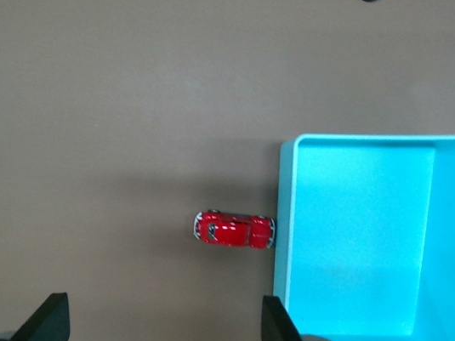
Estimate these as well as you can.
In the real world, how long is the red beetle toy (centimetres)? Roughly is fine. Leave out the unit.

12

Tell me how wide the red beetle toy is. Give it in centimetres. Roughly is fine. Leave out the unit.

5

